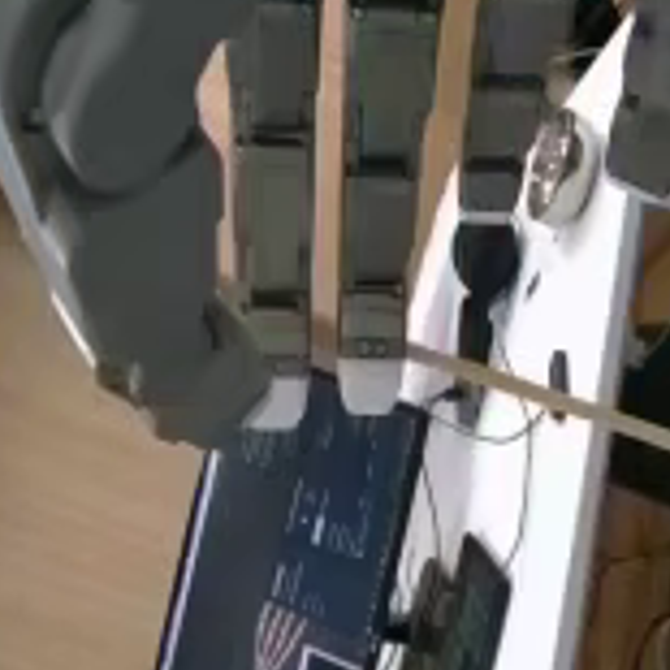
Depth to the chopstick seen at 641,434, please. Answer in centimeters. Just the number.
20.0
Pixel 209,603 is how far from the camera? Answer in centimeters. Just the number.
90.6
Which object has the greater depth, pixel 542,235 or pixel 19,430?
pixel 19,430
